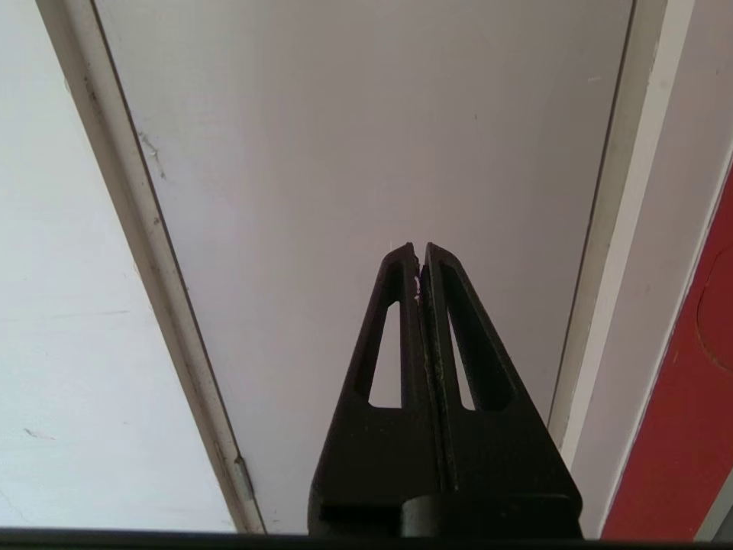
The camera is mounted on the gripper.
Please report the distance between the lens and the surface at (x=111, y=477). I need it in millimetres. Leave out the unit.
778
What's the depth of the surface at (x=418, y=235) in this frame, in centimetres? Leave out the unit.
60.5
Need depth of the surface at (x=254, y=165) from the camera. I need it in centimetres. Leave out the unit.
55.1
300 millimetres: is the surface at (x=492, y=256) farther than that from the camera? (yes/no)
yes
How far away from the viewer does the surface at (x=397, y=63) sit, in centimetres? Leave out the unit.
50.2
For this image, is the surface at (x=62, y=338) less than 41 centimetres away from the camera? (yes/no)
no
